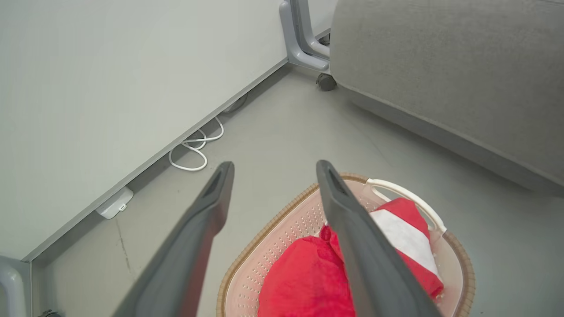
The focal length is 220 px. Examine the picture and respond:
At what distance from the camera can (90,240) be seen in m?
0.56

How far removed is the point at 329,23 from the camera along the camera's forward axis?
80.5cm

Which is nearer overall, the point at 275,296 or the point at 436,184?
the point at 275,296

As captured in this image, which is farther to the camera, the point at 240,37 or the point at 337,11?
the point at 240,37

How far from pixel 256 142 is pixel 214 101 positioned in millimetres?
172

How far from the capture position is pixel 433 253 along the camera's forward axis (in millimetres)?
282

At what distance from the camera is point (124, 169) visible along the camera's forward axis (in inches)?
21.45

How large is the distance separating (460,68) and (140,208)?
76.7cm

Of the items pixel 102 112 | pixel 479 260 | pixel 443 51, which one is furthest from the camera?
pixel 102 112

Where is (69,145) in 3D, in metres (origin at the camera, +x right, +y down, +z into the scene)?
(-0.451, -0.011, 0.437)

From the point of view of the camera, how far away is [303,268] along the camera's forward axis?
0.32 metres

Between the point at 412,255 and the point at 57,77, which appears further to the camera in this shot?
the point at 57,77

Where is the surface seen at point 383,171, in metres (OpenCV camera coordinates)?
(0.238, 0.049, 0.506)

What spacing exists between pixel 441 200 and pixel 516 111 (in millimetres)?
214

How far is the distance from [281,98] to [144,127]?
1.372 ft

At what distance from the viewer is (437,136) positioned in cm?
43.3

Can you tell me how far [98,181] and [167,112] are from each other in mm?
237

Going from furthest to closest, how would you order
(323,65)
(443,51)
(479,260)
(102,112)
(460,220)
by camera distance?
(323,65), (102,112), (460,220), (479,260), (443,51)

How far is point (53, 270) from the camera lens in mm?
524

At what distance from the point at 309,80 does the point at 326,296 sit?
65.4 cm

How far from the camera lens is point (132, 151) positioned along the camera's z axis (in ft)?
1.76

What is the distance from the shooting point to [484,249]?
0.36 meters

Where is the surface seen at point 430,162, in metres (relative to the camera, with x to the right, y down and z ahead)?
(0.340, 0.027, 0.488)
